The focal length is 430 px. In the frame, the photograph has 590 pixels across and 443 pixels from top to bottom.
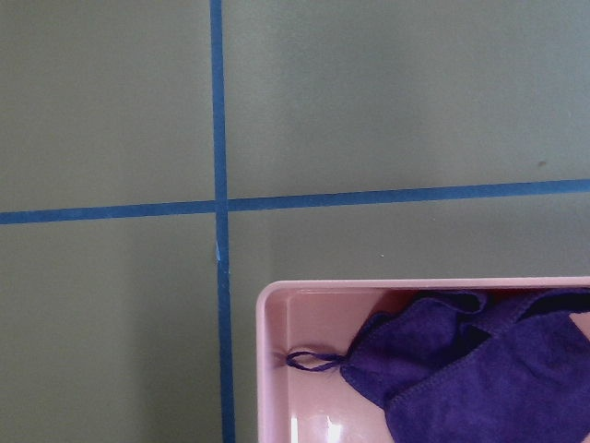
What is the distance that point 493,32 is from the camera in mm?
359

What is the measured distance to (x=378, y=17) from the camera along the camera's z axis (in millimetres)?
364

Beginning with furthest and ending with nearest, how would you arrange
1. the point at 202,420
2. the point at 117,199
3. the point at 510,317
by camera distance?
1. the point at 117,199
2. the point at 202,420
3. the point at 510,317

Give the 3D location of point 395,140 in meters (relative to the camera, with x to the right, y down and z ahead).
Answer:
(0.082, -0.065, 0.352)

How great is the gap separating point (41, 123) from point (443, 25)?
35.4 cm

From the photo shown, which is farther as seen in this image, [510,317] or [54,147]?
[54,147]

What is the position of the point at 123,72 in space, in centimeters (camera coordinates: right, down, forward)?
(-14.9, -12.7, 36.7)

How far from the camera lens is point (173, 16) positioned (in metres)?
0.371

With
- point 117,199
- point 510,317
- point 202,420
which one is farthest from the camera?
point 117,199

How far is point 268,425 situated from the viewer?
0.781 feet

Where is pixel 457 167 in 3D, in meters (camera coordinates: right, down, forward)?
(0.132, -0.043, 0.347)

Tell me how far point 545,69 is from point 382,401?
0.300 m

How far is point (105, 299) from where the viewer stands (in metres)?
0.346

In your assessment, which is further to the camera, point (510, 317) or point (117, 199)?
point (117, 199)

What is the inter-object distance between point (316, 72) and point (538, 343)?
10.65 inches

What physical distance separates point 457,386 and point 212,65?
316 mm

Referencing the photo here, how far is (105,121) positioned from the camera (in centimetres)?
36.3

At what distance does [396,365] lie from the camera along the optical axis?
0.313m

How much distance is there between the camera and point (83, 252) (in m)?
0.351

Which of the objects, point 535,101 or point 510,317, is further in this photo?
point 535,101

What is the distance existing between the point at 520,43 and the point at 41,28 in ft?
1.358

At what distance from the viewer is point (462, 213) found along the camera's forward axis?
343mm

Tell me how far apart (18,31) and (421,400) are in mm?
452
